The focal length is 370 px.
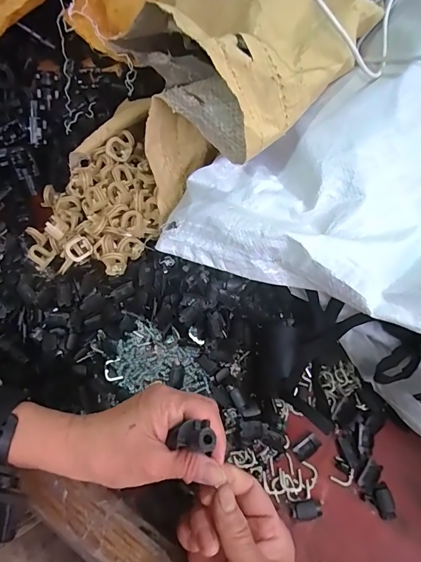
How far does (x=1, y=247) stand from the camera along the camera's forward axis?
0.390 meters

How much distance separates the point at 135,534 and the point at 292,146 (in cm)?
35.0

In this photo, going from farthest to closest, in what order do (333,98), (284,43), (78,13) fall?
(78,13) → (333,98) → (284,43)

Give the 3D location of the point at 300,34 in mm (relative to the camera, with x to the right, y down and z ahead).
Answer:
(73, -202, 295)

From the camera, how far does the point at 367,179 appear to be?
1.049ft

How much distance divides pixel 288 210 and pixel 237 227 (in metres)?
0.060

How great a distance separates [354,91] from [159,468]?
332 mm

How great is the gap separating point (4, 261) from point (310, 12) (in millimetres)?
372

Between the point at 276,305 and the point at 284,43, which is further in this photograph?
the point at 276,305

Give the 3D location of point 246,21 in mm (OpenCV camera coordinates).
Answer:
(28, -206, 280)

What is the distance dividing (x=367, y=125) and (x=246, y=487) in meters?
0.295

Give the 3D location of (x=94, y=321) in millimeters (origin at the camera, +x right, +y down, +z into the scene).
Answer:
(-113, 39, 351)

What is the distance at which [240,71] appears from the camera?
26.7cm

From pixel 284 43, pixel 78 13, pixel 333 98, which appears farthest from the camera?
pixel 78 13

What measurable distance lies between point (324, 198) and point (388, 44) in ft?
0.483

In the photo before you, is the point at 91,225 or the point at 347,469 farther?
the point at 91,225

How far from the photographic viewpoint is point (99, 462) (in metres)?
0.243

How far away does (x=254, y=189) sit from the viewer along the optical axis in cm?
34.3

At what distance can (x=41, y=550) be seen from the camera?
0.991 ft

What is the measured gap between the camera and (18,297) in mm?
358

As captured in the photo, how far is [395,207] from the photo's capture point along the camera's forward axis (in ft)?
1.081

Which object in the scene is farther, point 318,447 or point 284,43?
point 318,447

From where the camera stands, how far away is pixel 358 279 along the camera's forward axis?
0.959 feet
